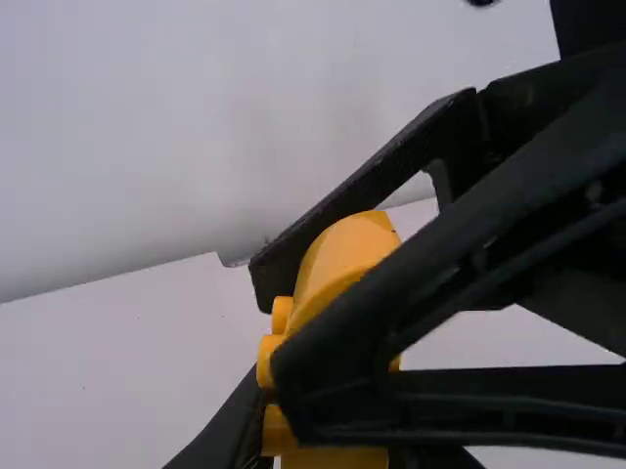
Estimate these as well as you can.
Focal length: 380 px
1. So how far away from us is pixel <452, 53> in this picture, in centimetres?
44.6 centimetres
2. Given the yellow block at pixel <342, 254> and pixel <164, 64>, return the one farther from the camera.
pixel <164, 64>
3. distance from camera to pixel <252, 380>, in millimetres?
72 millimetres
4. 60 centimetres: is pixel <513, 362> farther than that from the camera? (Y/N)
N
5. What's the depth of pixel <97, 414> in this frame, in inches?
10.4 inches
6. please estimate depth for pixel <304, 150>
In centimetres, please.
42.2 centimetres
